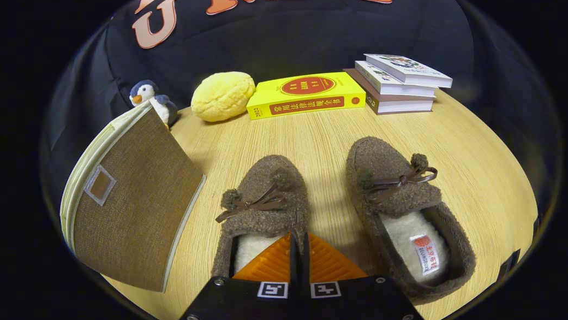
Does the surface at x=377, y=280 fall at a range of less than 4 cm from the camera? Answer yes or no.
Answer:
no
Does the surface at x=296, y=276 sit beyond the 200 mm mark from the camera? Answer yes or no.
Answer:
no
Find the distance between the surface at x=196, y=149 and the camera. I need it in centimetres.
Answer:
Roughly 36.0 cm.
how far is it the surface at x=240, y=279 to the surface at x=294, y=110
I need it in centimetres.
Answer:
About 37.7 cm apart.
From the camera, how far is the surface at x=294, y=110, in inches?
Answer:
About 15.3 in from the camera.
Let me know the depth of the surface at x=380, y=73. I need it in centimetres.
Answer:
The surface at x=380, y=73 sits about 34.6 cm away.
